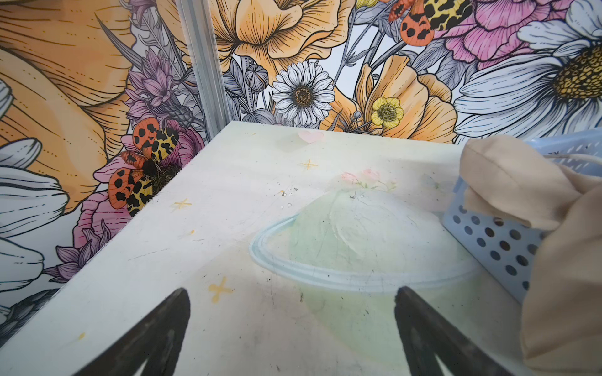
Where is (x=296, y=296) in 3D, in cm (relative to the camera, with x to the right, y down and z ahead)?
(0.3, 10.1, 19.8)

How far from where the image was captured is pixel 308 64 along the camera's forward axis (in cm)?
39.5

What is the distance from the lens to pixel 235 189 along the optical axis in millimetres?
311

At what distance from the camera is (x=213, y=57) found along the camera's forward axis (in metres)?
0.420

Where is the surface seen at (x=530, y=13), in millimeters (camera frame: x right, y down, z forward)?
(329, -216, 292)

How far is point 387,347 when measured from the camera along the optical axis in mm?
169

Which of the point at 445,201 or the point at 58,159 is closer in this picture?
the point at 58,159

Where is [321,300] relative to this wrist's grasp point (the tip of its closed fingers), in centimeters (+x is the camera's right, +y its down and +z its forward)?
(2.7, 5.3, 10.2)

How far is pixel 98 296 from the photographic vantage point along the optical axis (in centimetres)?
20.0

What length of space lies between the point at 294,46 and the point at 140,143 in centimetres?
29.8

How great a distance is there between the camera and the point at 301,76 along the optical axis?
411 millimetres

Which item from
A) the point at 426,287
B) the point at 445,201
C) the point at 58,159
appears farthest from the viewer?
the point at 445,201

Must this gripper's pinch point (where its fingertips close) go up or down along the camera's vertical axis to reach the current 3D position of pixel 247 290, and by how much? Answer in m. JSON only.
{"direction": "down", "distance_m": 0.048}

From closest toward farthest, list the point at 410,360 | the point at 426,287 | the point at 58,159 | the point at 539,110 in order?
the point at 410,360, the point at 426,287, the point at 58,159, the point at 539,110

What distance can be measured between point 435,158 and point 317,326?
328 millimetres

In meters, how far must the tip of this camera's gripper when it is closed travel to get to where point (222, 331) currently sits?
0.124

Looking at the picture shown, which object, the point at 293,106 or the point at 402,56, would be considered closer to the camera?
the point at 402,56

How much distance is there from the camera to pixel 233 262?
225 mm

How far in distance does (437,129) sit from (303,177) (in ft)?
0.938

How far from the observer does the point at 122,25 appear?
27.1cm

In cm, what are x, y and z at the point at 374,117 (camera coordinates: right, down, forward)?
(16.2, -12.0, 42.1)

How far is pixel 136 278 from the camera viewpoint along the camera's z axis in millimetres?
213

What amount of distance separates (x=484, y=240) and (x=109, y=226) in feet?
1.474

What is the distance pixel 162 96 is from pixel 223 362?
0.356 metres

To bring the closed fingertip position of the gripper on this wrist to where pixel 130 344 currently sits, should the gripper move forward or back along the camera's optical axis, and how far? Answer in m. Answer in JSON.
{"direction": "back", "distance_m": 0.029}

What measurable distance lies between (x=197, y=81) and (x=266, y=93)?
0.449 feet

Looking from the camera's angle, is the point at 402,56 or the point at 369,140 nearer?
the point at 402,56
